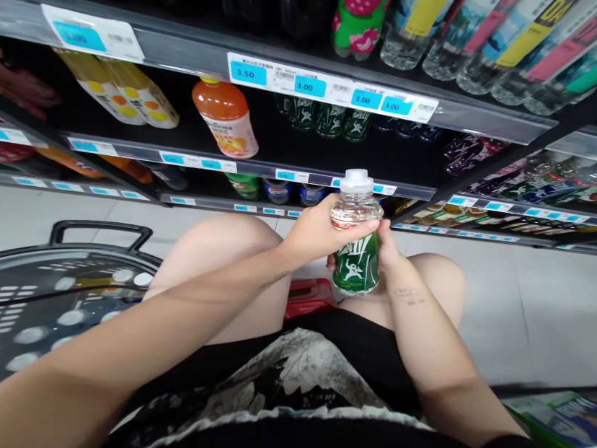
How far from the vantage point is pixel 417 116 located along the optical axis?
11.75 inches

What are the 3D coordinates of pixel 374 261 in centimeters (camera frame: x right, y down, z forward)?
(10.7, 7.1, 30.9)

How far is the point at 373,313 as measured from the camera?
363 millimetres

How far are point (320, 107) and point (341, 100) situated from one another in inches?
9.84

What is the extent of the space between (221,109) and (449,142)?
0.569 meters

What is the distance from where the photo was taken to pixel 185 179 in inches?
33.43

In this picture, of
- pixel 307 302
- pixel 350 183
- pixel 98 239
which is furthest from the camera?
pixel 98 239

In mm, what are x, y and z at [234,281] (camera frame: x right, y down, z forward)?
(-63, 79, 264)

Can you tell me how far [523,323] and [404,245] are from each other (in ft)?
2.429

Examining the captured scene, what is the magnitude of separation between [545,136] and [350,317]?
538 millimetres

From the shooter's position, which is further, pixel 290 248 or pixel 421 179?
pixel 421 179

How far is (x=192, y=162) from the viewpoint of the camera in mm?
587

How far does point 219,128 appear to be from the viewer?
0.458m

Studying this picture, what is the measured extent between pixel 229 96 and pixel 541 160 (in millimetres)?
634

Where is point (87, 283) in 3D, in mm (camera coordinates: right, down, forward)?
(-550, 210, 767)

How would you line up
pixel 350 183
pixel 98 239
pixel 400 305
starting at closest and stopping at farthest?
1. pixel 350 183
2. pixel 400 305
3. pixel 98 239

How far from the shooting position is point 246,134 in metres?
0.491

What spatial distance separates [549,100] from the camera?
263mm

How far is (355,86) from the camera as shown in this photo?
28.3cm

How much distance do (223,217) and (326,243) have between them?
0.506 ft

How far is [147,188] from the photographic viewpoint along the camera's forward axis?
0.890 meters

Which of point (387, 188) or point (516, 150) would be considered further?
point (387, 188)

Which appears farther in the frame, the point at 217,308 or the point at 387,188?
the point at 387,188
